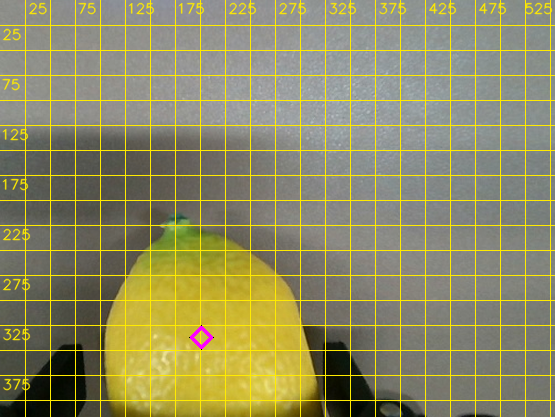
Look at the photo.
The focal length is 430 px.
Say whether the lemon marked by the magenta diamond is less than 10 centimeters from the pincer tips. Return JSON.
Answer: {"estimate": true}
